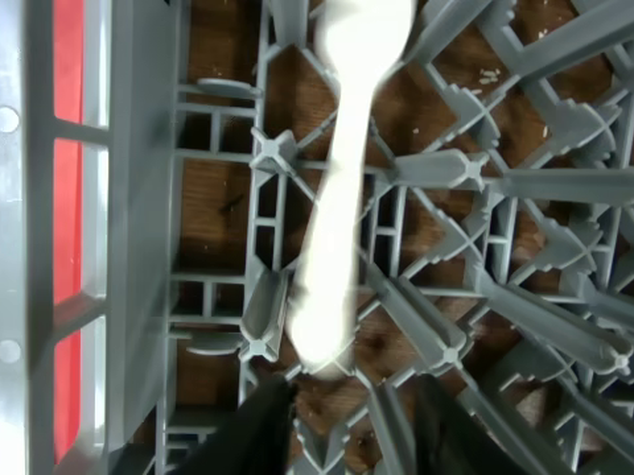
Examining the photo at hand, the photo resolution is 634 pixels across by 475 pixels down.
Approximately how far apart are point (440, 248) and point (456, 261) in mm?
15

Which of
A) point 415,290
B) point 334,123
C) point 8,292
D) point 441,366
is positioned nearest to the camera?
point 8,292

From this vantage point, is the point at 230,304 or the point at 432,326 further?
the point at 230,304

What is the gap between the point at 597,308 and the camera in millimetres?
191

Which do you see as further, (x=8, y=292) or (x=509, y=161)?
(x=509, y=161)

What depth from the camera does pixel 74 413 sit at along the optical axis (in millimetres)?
202

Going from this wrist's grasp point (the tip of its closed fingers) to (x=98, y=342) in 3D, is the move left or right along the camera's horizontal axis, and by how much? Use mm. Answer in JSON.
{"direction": "left", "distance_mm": 76}

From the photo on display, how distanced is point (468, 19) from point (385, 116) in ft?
0.17

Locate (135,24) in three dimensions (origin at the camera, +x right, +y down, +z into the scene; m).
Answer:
(-0.059, -0.070, 0.144)

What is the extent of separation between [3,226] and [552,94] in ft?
0.65

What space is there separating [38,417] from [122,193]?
0.07 m

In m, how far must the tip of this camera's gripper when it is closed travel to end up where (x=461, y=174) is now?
0.07

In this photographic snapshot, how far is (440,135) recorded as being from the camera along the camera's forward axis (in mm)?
183

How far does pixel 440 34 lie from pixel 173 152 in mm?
118

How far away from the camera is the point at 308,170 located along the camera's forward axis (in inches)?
7.29

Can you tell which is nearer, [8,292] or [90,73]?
[8,292]

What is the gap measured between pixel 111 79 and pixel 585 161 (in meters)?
0.19

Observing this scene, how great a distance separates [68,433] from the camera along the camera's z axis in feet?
0.67

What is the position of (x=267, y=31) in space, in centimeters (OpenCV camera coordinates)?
(-2.0, -8.5, 17.8)

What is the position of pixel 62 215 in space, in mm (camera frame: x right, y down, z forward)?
(-109, -10, 194)

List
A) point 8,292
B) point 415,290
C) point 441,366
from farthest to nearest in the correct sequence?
point 415,290, point 441,366, point 8,292

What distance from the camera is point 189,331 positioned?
192 mm

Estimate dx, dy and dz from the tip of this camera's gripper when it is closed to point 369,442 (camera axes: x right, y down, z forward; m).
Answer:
(0.019, 0.067, 0.116)

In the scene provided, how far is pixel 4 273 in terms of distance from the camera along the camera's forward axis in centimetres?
10.1

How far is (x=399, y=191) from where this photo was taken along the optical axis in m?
0.19

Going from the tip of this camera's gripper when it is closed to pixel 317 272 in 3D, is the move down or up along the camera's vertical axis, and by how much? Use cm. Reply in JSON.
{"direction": "up", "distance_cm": 2.1}

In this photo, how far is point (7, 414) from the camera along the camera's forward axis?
105 millimetres
